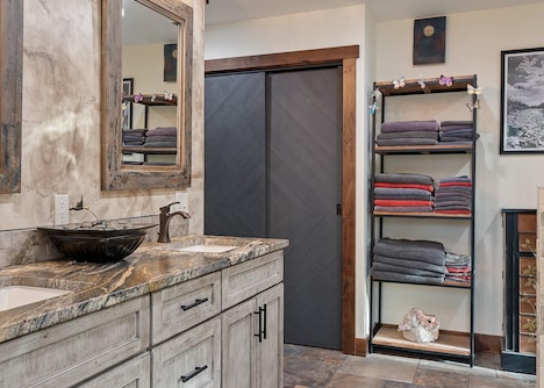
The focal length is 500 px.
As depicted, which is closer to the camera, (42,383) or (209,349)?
(42,383)

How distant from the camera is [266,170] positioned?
13.1 ft

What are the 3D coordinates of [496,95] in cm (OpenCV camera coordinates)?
(166, -73, 366)

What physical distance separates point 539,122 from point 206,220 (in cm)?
265

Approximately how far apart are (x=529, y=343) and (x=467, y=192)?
106cm

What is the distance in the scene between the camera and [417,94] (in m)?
3.84

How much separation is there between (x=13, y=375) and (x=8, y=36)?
118 cm

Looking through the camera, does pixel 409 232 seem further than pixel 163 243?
Yes

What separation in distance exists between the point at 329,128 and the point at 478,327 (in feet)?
6.13

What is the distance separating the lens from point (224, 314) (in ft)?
6.80

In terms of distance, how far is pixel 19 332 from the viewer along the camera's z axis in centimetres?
110

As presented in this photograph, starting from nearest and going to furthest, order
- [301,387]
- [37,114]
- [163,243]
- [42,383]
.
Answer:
[42,383], [37,114], [163,243], [301,387]

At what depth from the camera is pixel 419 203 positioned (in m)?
3.50

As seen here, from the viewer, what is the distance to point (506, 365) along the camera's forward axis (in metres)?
3.32

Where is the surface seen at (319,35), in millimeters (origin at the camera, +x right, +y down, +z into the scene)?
(353, -1189, 3708)

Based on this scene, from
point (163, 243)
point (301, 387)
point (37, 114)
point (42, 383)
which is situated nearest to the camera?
point (42, 383)

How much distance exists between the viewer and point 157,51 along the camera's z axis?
2.56m

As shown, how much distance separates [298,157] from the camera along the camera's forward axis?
3.89 m

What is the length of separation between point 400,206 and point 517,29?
156 centimetres

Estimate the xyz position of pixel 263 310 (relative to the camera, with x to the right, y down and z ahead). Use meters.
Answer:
(-0.04, 0.56, 2.40)

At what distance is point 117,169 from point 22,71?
2.01 ft

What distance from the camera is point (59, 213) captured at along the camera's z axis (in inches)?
78.2

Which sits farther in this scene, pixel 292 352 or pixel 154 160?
pixel 292 352
